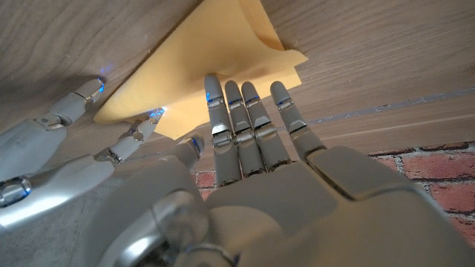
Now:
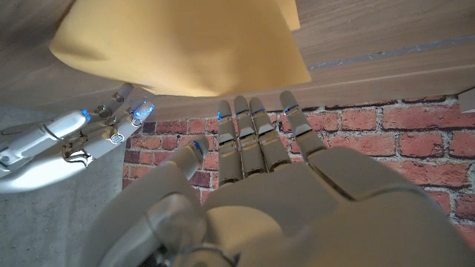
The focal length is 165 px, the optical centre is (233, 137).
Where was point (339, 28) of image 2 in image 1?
[342, 87]
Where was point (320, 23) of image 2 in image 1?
[323, 83]
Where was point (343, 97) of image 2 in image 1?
[355, 147]
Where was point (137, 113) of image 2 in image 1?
moved
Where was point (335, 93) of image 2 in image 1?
[347, 143]
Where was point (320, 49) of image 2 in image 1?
[326, 104]
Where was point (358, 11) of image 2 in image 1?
[357, 72]
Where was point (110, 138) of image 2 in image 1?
moved
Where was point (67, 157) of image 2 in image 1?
moved
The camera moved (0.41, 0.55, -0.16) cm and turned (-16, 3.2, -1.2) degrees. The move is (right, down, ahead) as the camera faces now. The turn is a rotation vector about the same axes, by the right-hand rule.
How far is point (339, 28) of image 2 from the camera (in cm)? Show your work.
In image 1: (342, 87)
Lens distortion: small, but non-square pixels can throw off triangulation
Depth by eye: about 21.0 cm
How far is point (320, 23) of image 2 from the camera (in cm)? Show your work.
In image 1: (323, 83)
Lens distortion: small, but non-square pixels can throw off triangulation
Depth by eye: about 20.3 cm
